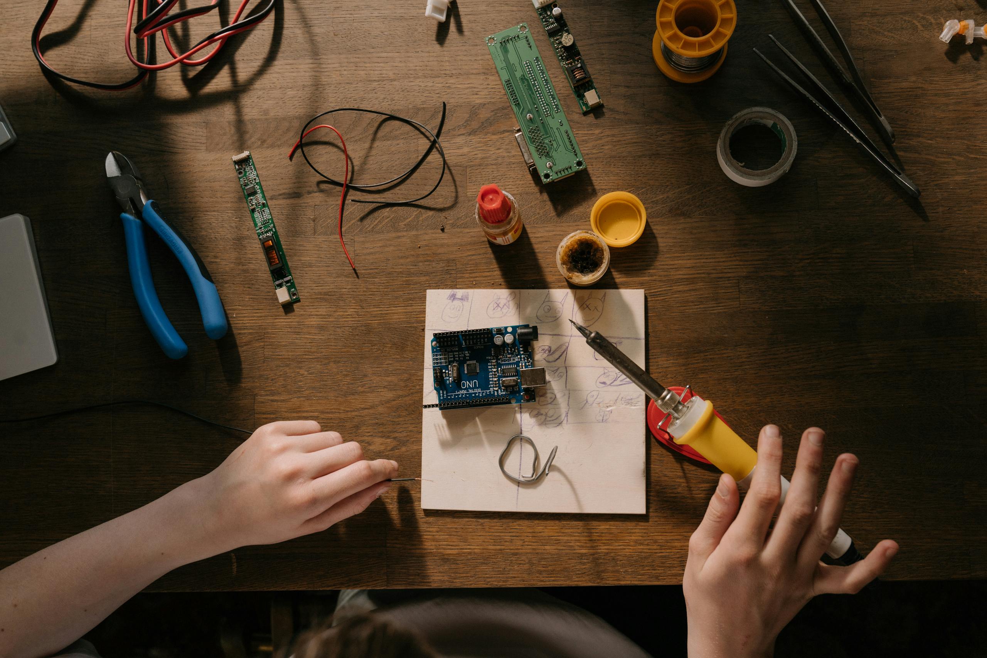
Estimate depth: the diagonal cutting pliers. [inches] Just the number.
17.9
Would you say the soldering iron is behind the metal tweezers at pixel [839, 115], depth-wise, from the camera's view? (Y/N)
N
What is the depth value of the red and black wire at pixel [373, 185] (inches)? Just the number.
18.2
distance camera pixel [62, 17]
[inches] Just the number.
19.0
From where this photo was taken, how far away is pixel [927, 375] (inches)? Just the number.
16.9
